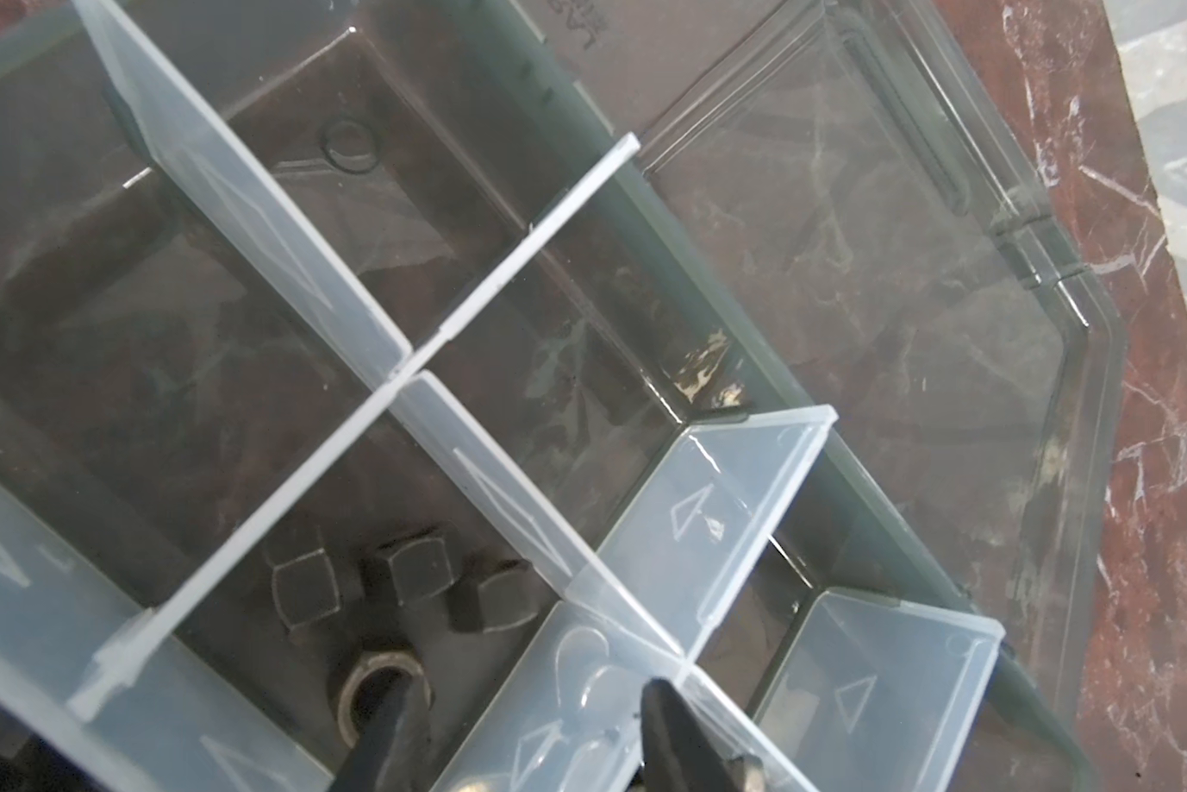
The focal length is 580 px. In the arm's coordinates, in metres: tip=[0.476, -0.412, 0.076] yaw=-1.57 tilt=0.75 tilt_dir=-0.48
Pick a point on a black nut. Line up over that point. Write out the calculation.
Black nut: at (496, 593)
Where the gripper would land: (445, 642)
Offset right in the image ≈ 0.010 m
Offset up in the image ≈ 0.012 m
Image right, in the arm's axes = (cos(yaw), sin(yaw)) = (cos(-1.57), sin(-1.57)) = (0.001, -1.000)
Image up, in the arm's axes = (-sin(yaw), cos(yaw)) = (1.000, 0.001)
Move = offset right * image right + offset up * image up = 0.010 * (0.001, -1.000) + 0.012 * (1.000, 0.001) = (0.012, -0.010) m
New position = tip + move = (0.476, -0.412) + (0.012, -0.010) = (0.488, -0.422) m
Distance to move = sqrt(0.012^2 + (-0.010)^2) = 0.016 m
Lined up already (within 0.02 m)? 0.016 < 0.02, so yes
